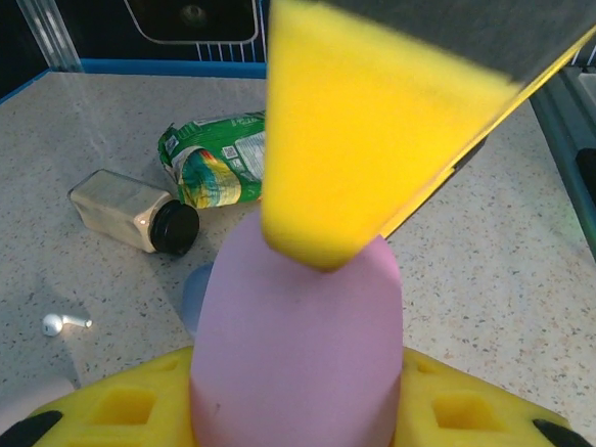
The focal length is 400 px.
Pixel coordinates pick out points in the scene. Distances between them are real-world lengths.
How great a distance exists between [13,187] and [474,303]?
1.475ft

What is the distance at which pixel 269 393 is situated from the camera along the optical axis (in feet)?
0.227

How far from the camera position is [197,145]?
358 mm

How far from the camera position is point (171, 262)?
1.052 ft

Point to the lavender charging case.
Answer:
(300, 373)

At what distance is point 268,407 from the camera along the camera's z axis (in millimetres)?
68

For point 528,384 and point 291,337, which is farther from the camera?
point 528,384

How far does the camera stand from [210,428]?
0.230 ft

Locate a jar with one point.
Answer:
(131, 211)

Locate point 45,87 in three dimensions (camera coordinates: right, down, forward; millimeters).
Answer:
(-382, -205, 589)

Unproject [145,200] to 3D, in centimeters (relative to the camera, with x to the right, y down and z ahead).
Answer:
(-12.0, -1.8, 31.1)

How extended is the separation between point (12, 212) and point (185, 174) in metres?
0.186

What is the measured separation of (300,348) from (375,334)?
15 millimetres

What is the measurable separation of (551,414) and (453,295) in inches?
9.17

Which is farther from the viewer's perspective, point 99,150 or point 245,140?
point 99,150

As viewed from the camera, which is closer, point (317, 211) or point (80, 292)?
point (317, 211)

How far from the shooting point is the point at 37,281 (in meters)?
0.312

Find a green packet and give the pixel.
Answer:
(218, 165)

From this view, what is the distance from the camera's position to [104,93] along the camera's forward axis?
562mm

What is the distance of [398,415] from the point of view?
0.229ft

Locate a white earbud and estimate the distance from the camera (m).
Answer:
[64,321], 0.279 m
